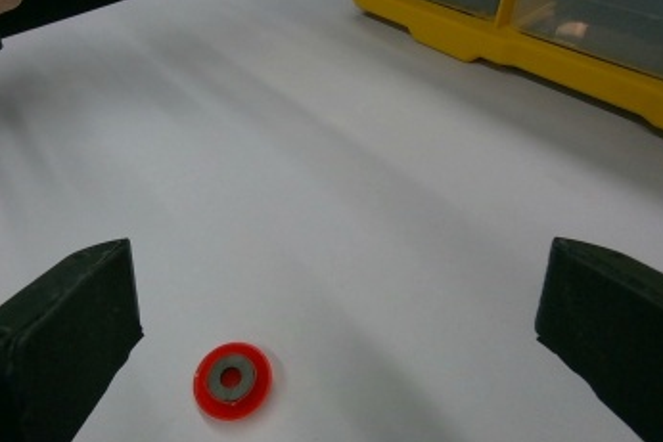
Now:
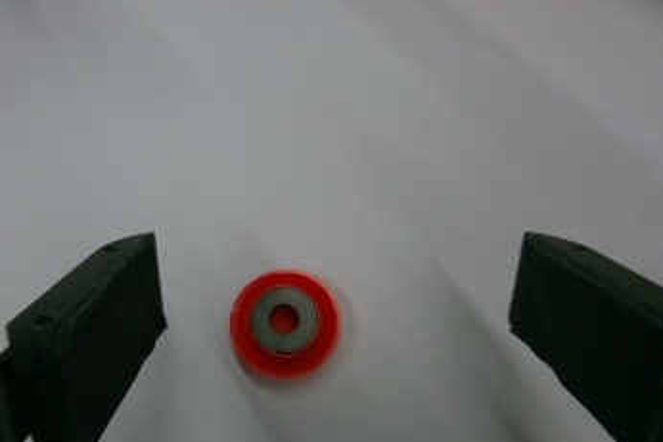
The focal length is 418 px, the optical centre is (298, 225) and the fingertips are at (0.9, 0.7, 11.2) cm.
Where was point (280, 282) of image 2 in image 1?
[229, 351]
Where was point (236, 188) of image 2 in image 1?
[198, 287]
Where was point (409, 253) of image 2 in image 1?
[325, 322]
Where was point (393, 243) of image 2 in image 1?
[314, 317]
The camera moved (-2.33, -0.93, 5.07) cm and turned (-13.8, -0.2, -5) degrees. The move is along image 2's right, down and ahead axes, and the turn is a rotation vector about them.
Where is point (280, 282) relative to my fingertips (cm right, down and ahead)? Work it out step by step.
In image 1: (229, 351)
Lens distortion: small
With the camera's turn undone = (229, 351) rotated by (13.8, 0.2, 5) degrees = (227, 241)
Shift in x = 227 - 280 = -53 px
Pixels from centre = 227 - 298 = -71 px
Depth = (focal length * move right - pixels from centre * move ahead) / shift = (418 * (-2.33) - (-71) * 5.07) / (-53) = (-973.94 - (-359.97)) / (-53) = -613.97 / (-53) = 11.6 cm
Right of the camera = (x - centre x) * depth / focal length = (280 - 298) * 11.6 / 418 = -0.5 cm
Down from the camera = (y - centre y) * depth / focal length = (282 - 225) * 11.6 / 418 = 1.6 cm
Offset = (right, down, depth) - fingertips = (-0.5, 1.6, 11.6) - (0.9, 0.7, 11.2) = (-1.4, 0.9, 0.4) cm
Would closing now pinch that exact spot? maybe
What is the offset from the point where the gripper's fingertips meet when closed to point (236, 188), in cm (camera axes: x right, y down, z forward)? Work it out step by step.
In image 1: (198, 287)
Lens distortion: small
With the camera's turn undone = (198, 287) rotated by (13.8, 0.2, 5) degrees = (199, 177)
Shift in x = 199 - 236 = -37 px
Pixels from centre = 199 - 298 = -99 px
Depth = (focal length * move right - pixels from centre * move ahead) / shift = (418 * (-2.33) - (-99) * 5.07) / (-37) = (-973.94 - (-501.93)) / (-37) = -472.01 / (-37) = 12.8 cm
Right of the camera = (x - centre x) * depth / focal length = (236 - 298) * 12.8 / 418 = -1.9 cm
Down from the camera = (y - centre y) * depth / focal length = (188 - 225) * 12.8 / 418 = -1.1 cm
Offset = (right, down, depth) - fingertips = (-1.9, -1.1, 12.8) - (0.9, 0.7, 11.2) = (-2.8, -1.8, 1.6) cm
Would closing now pinch that exact spot? no
